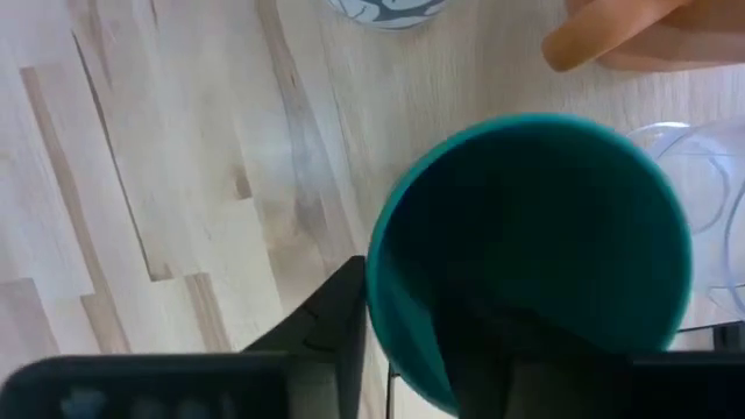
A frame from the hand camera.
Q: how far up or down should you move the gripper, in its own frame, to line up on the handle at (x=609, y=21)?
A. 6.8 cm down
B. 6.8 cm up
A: B.
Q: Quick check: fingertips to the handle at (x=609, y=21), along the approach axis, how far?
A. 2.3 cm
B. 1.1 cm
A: A.
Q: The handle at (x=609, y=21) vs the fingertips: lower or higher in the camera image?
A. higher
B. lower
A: A.
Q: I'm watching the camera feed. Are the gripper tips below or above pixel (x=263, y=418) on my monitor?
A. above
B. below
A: A.
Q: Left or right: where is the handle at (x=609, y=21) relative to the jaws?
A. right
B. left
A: A.
